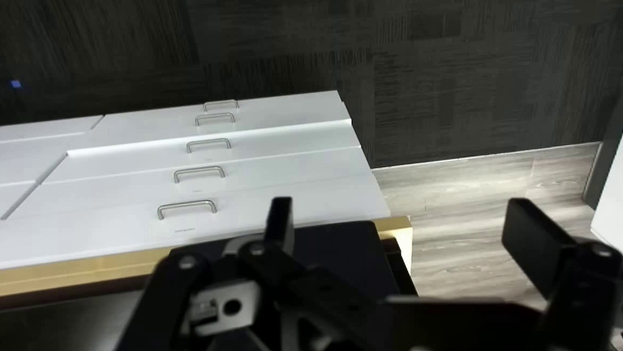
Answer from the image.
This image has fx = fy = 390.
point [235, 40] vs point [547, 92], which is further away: Point [547, 92].
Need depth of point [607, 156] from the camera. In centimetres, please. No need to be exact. Roughly 174 centimetres.
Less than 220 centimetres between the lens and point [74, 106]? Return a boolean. True
